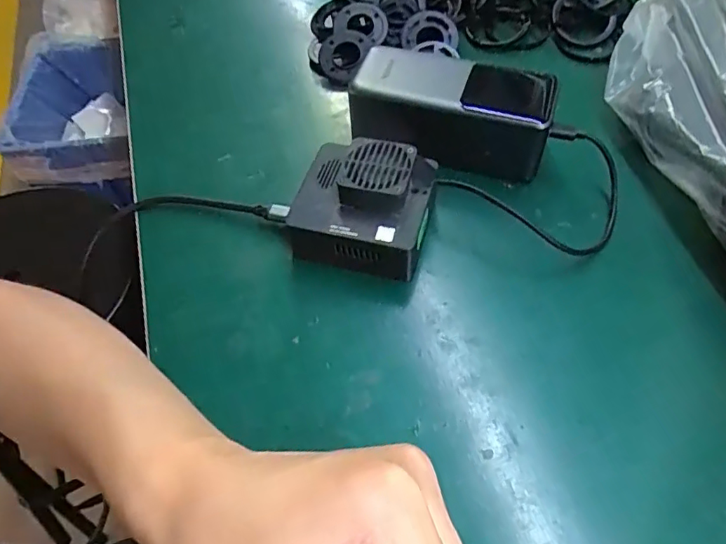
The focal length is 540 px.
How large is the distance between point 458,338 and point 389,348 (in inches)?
1.51

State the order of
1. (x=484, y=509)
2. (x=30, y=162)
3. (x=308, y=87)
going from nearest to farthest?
1. (x=484, y=509)
2. (x=308, y=87)
3. (x=30, y=162)

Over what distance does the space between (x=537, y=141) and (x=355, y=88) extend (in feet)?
0.397

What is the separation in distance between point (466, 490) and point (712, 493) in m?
0.114

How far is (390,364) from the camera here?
0.289m

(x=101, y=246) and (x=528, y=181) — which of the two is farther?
(x=101, y=246)

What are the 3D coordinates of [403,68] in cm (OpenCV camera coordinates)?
(2.7, -13.6, 35.7)

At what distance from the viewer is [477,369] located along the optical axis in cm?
28.6

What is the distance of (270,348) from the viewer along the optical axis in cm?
29.9

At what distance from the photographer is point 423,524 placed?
0.475 ft

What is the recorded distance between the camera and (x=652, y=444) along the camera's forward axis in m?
0.267

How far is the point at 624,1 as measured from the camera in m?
0.443

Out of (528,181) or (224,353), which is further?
(528,181)

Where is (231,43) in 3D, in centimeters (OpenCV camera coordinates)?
(-12.1, -21.1, 49.5)

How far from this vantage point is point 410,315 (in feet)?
0.998

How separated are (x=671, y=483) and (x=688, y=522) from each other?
0.018 metres

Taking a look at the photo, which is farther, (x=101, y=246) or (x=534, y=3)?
(x=101, y=246)

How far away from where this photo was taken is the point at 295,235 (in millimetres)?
315

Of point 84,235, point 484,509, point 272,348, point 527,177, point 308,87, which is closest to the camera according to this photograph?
point 484,509

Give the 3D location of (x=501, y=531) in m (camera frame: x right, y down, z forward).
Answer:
(0.063, 0.118, 0.243)

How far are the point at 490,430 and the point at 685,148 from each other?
0.663 ft

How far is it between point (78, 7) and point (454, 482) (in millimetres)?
1889

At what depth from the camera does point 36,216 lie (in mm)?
789
